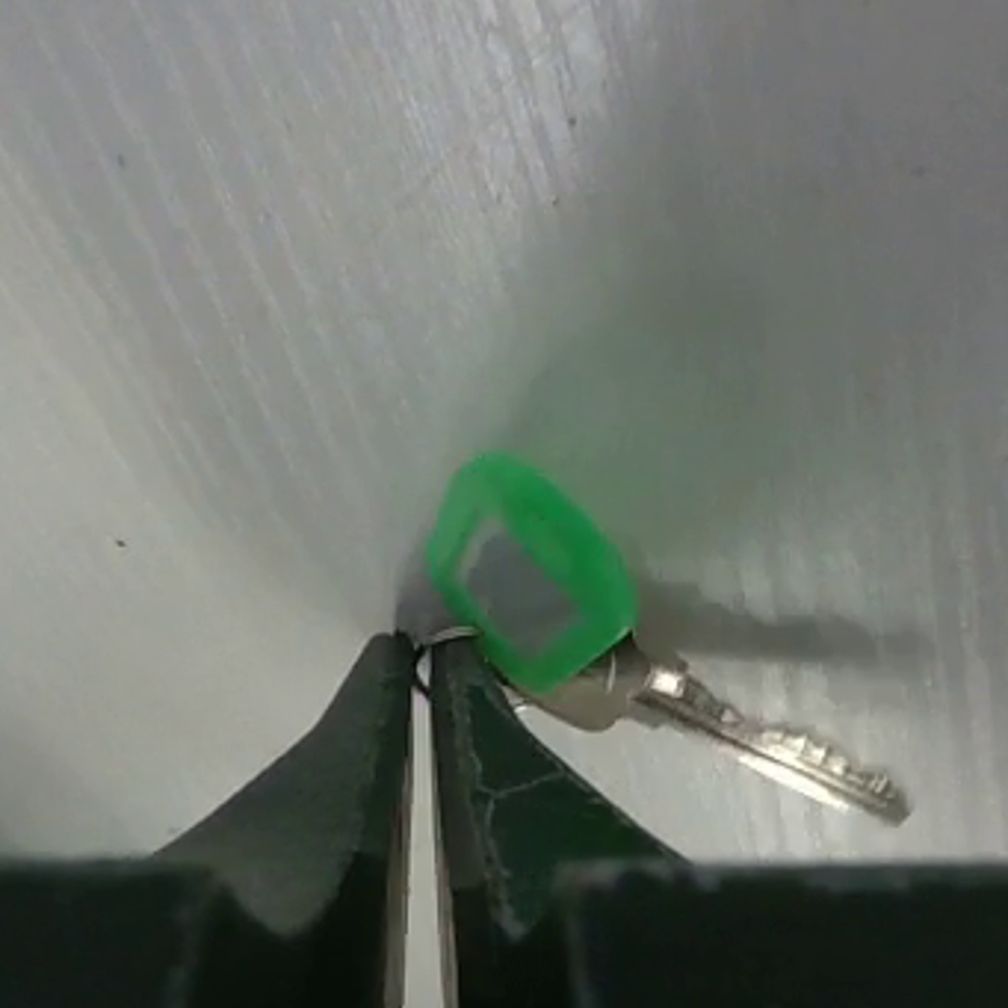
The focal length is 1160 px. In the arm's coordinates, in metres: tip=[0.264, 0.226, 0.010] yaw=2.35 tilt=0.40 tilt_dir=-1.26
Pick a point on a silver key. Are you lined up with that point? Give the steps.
Silver key: at (625, 684)
Going straight down, the gripper lands at: (426, 648)
Gap right in the picture ≈ 0.027 m
Gap up in the picture ≈ 0.006 m, ignoring height (the point only appears below the landing spot because of the viewpoint)
Picture right, in the arm's axes = (cos(yaw), sin(yaw)) = (cos(2.35), sin(2.35)) = (-0.703, 0.711)
Picture up, in the arm's axes = (-sin(yaw), cos(yaw)) = (-0.711, -0.703)
Move = gap right · picture right + gap up · picture up = 0.027 · (-0.703, 0.711) + 0.006 · (-0.711, -0.703) = (-0.023, 0.015) m
Target = tip + move = (0.264, 0.226) + (-0.023, 0.015) = (0.241, 0.241) m
Distance to move = √((-0.023)² + 0.015²) = 0.027 m
Lined up (within 0.02 m)? 0.027 ≥ 0.02, so no
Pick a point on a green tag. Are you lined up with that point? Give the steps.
Green tag: at (527, 571)
Going straight down, the gripper lands at: (426, 648)
Gap right in the picture ≈ 0.013 m
Gap up in the picture ≈ 0.021 m
Picture right, in the arm's axes = (cos(yaw), sin(yaw)) = (cos(2.35), sin(2.35)) = (-0.703, 0.711)
Picture up, in the arm's axes = (-sin(yaw), cos(yaw)) = (-0.711, -0.703)
Move = gap right · picture right + gap up · picture up = 0.013 · (-0.703, 0.711) + 0.021 · (-0.711, -0.703) = (-0.024, -0.006) m
Target = tip + move = (0.264, 0.226) + (-0.024, -0.006) = (0.240, 0.220) m
Distance to move = √((-0.024)² + (-0.006)²) = 0.025 m
Lined up (within 0.02 m)? 0.025 ≥ 0.02, so no
